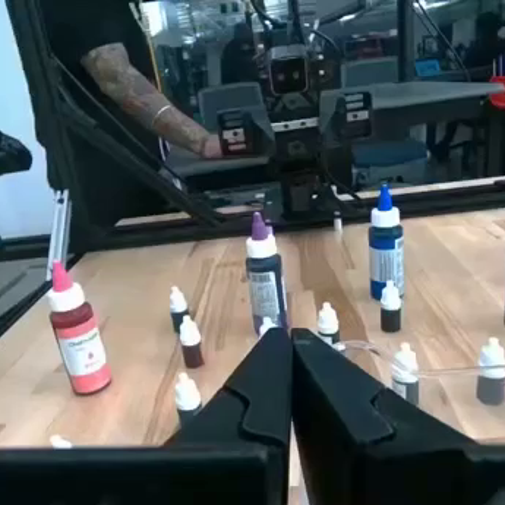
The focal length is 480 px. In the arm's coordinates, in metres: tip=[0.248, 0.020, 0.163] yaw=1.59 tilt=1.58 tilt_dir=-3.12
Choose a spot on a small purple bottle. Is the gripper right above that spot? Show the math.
Small purple bottle: pixel (264, 261)
Where the gripper would land: below the image
Offset right in the image ≈ -0.012 m
Offset up in the image ≈ 0.317 m
Image right, in the arm's axes = (cos(yaw), sin(yaw)) = (cos(1.59), sin(1.59)) = (-0.019, 1.000)
Image up, in the arm's axes = (-sin(yaw), cos(yaw)) = (-1.000, -0.019)
Move = offset right × image right + offset up × image up = -0.012 × (-0.019, 1.000) + 0.317 × (-1.000, -0.019) = (-0.317, -0.018) m
Goal = tip + move = (0.248, 0.020) + (-0.317, -0.018) = (-0.069, 0.002) m
Distance to move = √((-0.317)² + (-0.018)²) = 0.318 m
Lined up (within 0.02 m)? 0.318 ≥ 0.02, so no
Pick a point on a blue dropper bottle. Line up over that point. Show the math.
Blue dropper bottle: pixel (384, 214)
Where the gripper would land: below the image
Offset right in the image ≈ 0.112 m
Offset up in the image ≈ 0.368 m
Image right, in the arm's axes = (cos(yaw), sin(yaw)) = (cos(1.59), sin(1.59)) = (-0.019, 1.000)
Image up, in the arm's axes = (-sin(yaw), cos(yaw)) = (-1.000, -0.019)
Move = offset right × image right + offset up × image up = 0.112 × (-0.019, 1.000) + 0.368 × (-1.000, -0.019) = (-0.370, 0.105) m
Goal = tip + move = (0.248, 0.020) + (-0.370, 0.105) = (-0.122, 0.125) m
Distance to move = √((-0.370)² + 0.105²) = 0.385 m
Lined up to begin with (within 0.02 m)? 0.385 ≥ 0.02, so no
